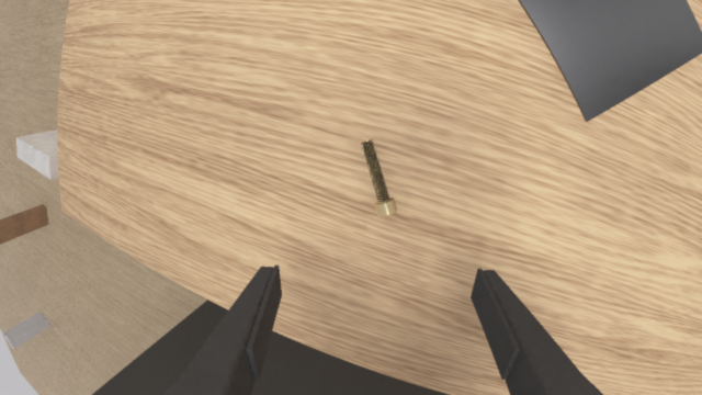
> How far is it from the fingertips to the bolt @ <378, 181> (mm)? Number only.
92
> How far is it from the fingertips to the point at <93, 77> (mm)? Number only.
332
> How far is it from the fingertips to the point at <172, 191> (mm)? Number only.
216
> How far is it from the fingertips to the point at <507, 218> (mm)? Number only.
113
